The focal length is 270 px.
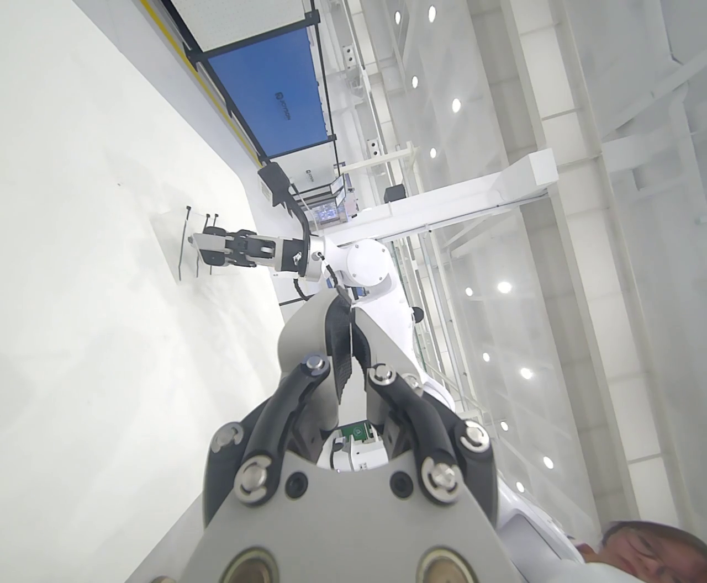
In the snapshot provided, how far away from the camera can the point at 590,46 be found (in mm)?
2116

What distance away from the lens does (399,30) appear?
412.7 cm

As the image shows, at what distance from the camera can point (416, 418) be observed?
7.2cm

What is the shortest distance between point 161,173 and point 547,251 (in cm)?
386.2

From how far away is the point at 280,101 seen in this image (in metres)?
2.38

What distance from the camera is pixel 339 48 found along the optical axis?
3900mm

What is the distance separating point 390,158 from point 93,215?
4927 millimetres

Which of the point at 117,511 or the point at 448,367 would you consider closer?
the point at 117,511

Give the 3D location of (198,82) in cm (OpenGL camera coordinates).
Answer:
(-115.0, 171.3, -185.4)

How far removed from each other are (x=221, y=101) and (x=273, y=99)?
1.545 ft

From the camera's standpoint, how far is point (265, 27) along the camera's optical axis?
1.72 metres

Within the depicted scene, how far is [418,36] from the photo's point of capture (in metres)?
3.92

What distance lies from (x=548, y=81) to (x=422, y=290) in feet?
11.66

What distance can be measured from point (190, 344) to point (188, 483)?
157 millimetres

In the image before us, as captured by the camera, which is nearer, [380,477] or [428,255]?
[380,477]

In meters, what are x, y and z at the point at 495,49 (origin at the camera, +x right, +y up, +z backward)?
(1.778, 3.144, -2.929)

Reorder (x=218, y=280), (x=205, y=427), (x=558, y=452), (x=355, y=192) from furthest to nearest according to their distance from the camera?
(x=355, y=192)
(x=558, y=452)
(x=218, y=280)
(x=205, y=427)

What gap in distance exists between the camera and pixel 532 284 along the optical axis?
10.880 ft

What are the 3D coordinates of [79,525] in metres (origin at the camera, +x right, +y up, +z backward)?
(-0.185, -0.149, -0.159)

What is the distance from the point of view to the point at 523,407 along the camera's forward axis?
3859mm

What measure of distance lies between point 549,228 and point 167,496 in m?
3.94

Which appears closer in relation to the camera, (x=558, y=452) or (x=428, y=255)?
(x=558, y=452)

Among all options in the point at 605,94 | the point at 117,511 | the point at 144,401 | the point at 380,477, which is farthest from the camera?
the point at 605,94
